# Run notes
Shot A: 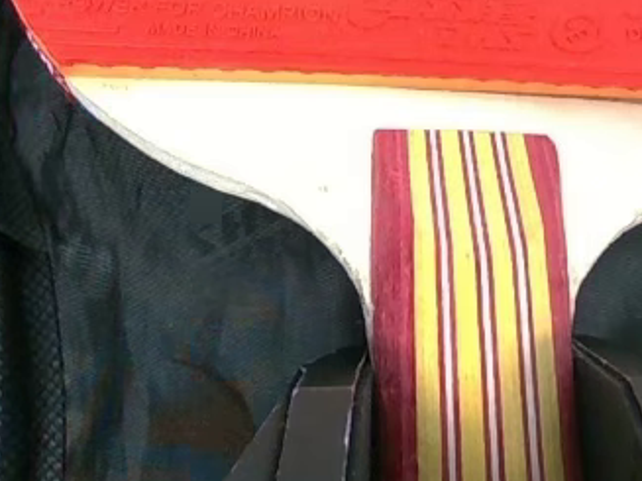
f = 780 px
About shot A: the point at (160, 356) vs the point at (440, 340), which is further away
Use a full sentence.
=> Of the point at (160, 356) and the point at (440, 340), the one farther from the camera is the point at (160, 356).
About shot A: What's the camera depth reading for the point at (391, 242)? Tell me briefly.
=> The point at (391, 242) sits 94 millimetres from the camera.
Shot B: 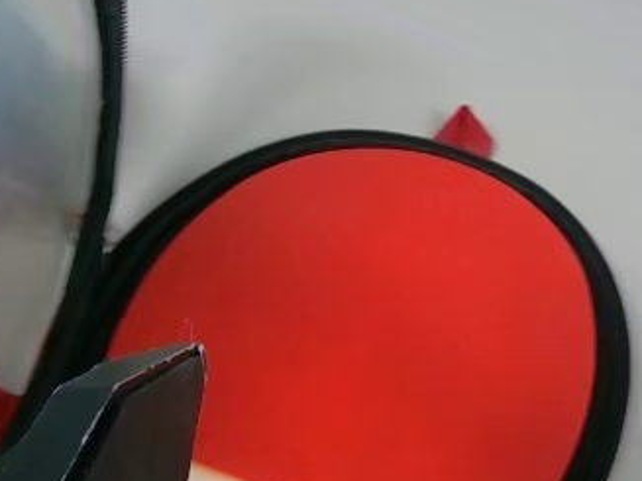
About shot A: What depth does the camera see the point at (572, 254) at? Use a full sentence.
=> Measured from the camera, the point at (572, 254) is 97 millimetres away.
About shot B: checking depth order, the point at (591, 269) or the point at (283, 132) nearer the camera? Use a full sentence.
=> Between the point at (591, 269) and the point at (283, 132), the one that comes first in depth is the point at (591, 269).
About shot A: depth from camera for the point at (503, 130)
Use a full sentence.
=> The range from the camera to the point at (503, 130) is 104 millimetres.
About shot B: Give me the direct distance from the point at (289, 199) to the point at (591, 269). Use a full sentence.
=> The vector from the point at (289, 199) to the point at (591, 269) has a length of 104 millimetres.
